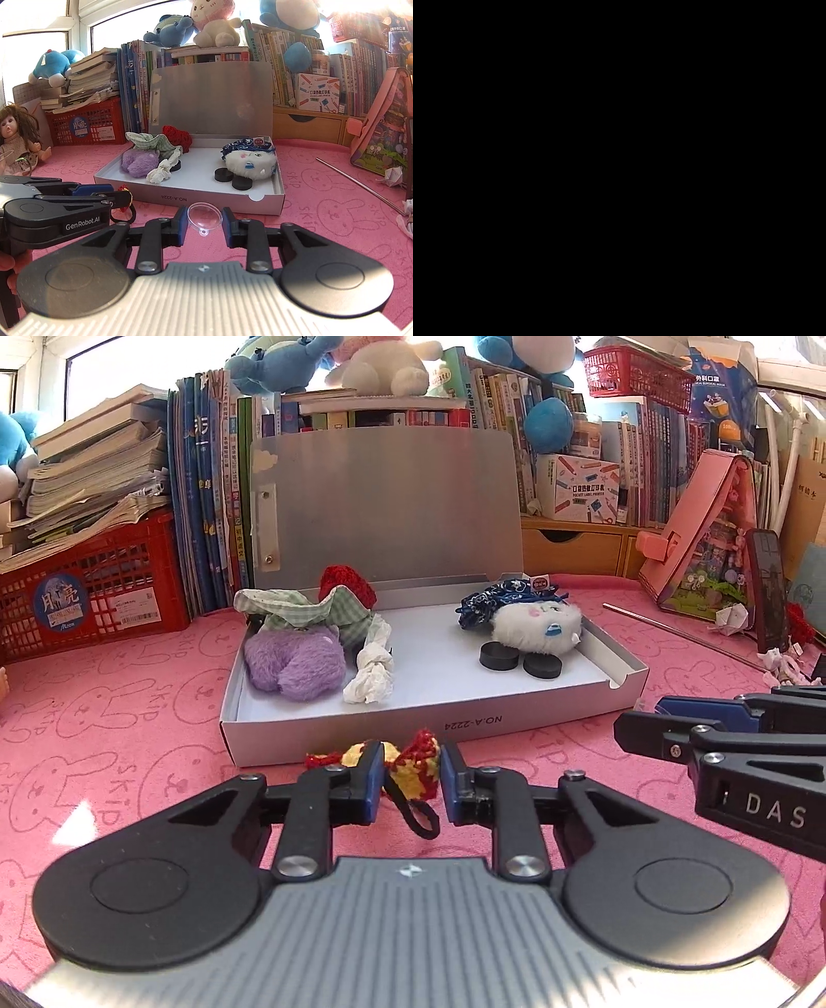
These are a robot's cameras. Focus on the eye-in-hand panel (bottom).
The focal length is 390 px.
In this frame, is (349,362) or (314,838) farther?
(349,362)

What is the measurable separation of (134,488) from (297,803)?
39.6 cm

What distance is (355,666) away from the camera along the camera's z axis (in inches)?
12.36

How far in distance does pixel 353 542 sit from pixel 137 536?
0.842ft

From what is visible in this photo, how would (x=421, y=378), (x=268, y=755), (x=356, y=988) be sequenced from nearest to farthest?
1. (x=356, y=988)
2. (x=268, y=755)
3. (x=421, y=378)

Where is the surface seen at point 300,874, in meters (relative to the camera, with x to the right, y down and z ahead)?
(-0.019, 0.036, 0.056)

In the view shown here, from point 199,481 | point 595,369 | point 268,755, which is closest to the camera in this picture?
point 268,755

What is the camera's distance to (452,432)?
1.326ft

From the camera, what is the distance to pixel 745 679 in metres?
0.30

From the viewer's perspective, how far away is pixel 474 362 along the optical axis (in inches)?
16.29

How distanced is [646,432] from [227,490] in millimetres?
623

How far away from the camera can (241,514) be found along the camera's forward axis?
0.40 metres

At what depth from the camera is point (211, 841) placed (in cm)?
6.3

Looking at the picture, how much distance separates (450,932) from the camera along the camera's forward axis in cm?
4.5

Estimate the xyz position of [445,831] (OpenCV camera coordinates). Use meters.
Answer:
(0.016, 0.087, 0.184)

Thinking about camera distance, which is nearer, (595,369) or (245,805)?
(245,805)

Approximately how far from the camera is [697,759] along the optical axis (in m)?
0.10

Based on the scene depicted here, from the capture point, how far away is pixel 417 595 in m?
0.42

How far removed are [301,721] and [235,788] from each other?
0.12m

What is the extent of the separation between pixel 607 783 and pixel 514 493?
1.180 feet

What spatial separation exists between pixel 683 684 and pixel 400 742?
10.77 inches

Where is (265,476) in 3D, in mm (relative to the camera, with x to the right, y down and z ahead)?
(-165, -208, 376)
